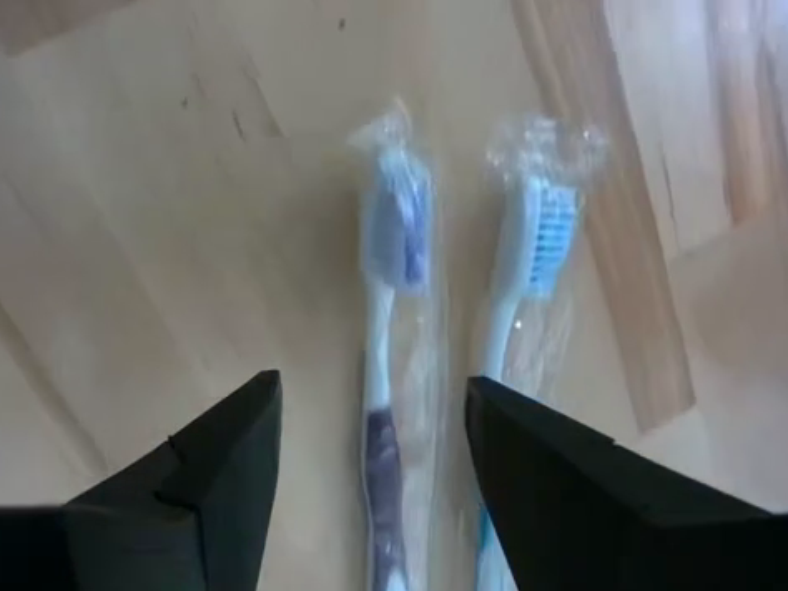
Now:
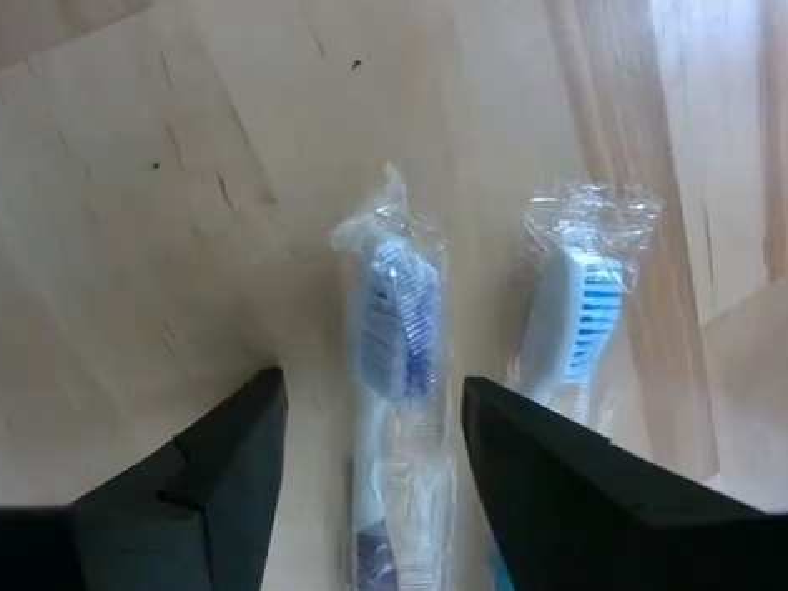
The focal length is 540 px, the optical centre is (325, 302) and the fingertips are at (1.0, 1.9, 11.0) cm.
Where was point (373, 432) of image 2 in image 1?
[381, 315]
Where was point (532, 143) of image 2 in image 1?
[494, 85]
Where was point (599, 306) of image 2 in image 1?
[553, 226]
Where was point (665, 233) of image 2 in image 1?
[622, 168]
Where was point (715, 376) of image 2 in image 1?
[684, 313]
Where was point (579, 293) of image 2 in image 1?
[536, 214]
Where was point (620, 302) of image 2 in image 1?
[573, 226]
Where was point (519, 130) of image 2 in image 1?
[482, 74]
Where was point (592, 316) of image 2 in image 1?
[547, 235]
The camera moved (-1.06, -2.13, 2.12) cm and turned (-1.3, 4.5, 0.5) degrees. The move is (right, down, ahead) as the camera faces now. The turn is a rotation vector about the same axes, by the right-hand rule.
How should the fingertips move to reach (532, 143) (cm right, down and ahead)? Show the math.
In image 1: (494, 85)
Lens distortion: small
With the camera's turn undone = (494, 85) rotated by (1.3, -4.5, -0.5) degrees = (448, 74)
Shift in x = 448 - 532 = -84 px
Pixels from centre = 448 - 325 = 123 px
Depth = (focal length * move right - pixels from centre * move ahead) / shift = (540 * (-1.06) - 123 * 2.12) / (-84) = (-572.4 - 260.76) / (-84) = -833.16 / (-84) = 9.9 cm
Right of the camera = (x - centre x) * depth / focal length = (532 - 325) * 9.9 / 540 = 3.8 cm
Down from the camera = (y - centre y) * depth / focal length = (143 - 302) * 9.9 / 540 = -2.9 cm
From the fingertips = (right, down, depth) - fingertips = (3.8, -2.9, 9.9) - (1.0, 1.9, 11.0) = (2.8, -4.8, -1.1) cm
Between the fingers? no
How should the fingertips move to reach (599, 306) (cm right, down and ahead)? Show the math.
In image 1: (553, 226)
Lens distortion: small
With the camera's turn undone = (553, 226) rotated by (1.3, -4.5, -0.5) degrees = (505, 214)
Shift in x = 505 - 599 = -94 px
Pixels from centre = 505 - 325 = 180 px
Depth = (focal length * move right - pixels from centre * move ahead) / shift = (540 * (-1.06) - 180 * 2.12) / (-94) = (-572.4 - 381.6) / (-94) = -954 / (-94) = 10.1 cm
Right of the camera = (x - centre x) * depth / focal length = (599 - 325) * 10.1 / 540 = 5.1 cm
Down from the camera = (y - centre y) * depth / focal length = (306 - 302) * 10.1 / 540 = 0.1 cm
From the fingertips = (right, down, depth) - fingertips = (5.1, 0.1, 10.1) - (1.0, 1.9, 11.0) = (4.1, -1.8, -0.9) cm
Between the fingers? no
